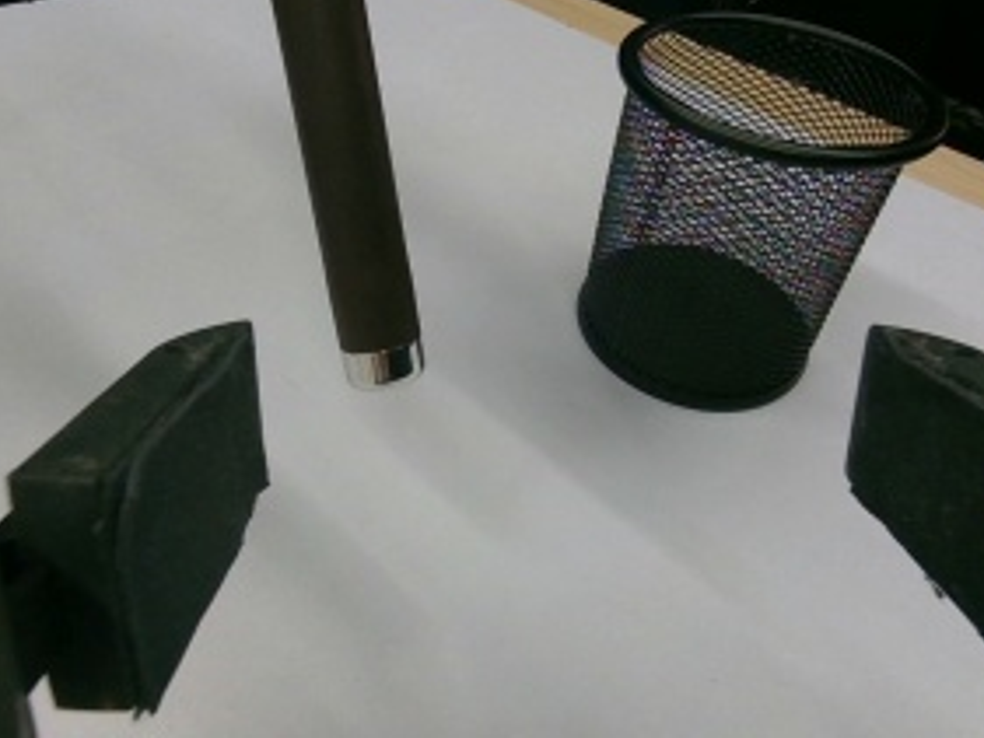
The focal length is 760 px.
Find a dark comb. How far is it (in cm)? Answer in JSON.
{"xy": [344, 180], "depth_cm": 15.5}
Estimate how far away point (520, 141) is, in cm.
36.4
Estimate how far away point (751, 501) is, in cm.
22.3
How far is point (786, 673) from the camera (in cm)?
18.6
